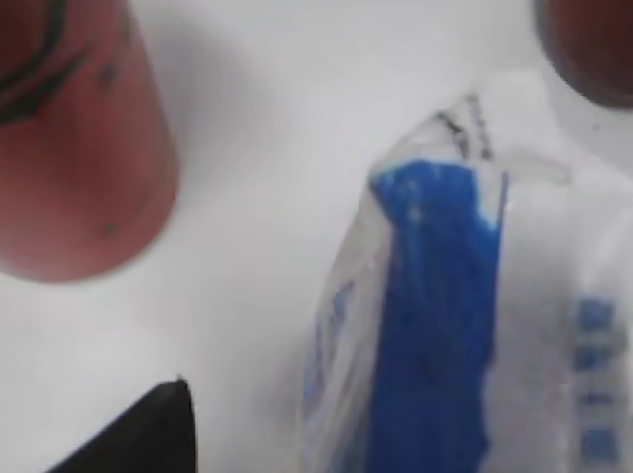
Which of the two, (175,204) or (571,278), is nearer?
(571,278)

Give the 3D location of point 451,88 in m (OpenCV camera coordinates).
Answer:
(0.043, -0.047, 0.223)

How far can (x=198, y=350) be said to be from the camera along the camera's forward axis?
0.623ft

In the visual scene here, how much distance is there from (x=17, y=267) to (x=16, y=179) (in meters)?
0.050

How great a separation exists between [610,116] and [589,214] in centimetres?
14.9

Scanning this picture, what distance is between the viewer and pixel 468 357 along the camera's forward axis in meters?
0.083

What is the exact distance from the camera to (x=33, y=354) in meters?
0.186

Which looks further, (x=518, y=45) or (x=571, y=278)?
(x=518, y=45)

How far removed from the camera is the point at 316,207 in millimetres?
206

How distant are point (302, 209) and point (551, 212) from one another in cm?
12.0

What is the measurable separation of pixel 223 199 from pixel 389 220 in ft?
0.391

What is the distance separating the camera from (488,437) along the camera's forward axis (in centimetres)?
8.0

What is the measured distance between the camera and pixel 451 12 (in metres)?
0.233

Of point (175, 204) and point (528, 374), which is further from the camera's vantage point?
point (175, 204)

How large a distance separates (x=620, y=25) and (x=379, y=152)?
0.249 feet

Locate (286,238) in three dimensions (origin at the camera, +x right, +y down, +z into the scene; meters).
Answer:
(-0.009, 0.001, 0.202)

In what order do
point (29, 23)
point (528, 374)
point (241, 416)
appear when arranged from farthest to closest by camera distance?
point (241, 416)
point (29, 23)
point (528, 374)

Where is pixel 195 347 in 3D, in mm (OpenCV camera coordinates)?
(-32, 30, 190)

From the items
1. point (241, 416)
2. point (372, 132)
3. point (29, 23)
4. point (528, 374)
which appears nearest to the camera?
point (528, 374)

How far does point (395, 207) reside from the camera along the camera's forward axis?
0.299 feet

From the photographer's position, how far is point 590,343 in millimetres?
87

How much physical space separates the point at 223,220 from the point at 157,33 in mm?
64

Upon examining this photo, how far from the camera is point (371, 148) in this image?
21.4cm
